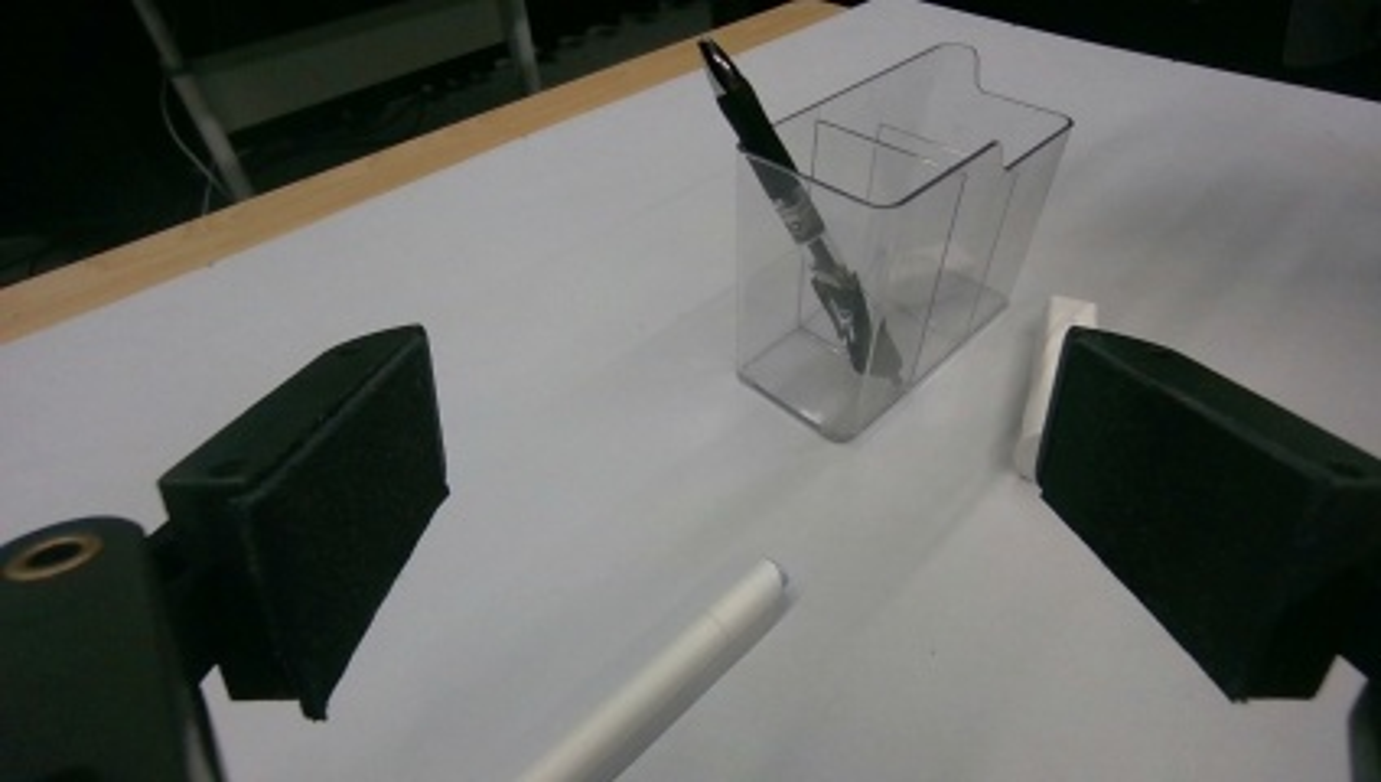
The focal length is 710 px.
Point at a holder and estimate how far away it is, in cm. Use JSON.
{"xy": [962, 177], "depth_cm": 21.5}
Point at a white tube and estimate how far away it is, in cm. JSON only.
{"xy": [607, 741], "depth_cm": 19.2}
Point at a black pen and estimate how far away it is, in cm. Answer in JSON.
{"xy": [835, 285], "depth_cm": 22.6}
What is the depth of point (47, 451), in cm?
28.2
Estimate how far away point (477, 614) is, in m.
0.225
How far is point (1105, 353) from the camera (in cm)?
8.2
